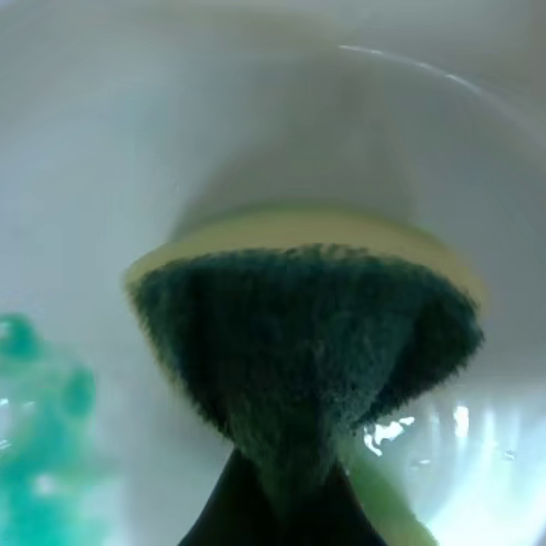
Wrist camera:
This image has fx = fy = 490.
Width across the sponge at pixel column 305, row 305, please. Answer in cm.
5.5
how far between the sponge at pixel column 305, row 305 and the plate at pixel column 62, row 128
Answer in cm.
5.0
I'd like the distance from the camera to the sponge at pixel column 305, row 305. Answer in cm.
9.0
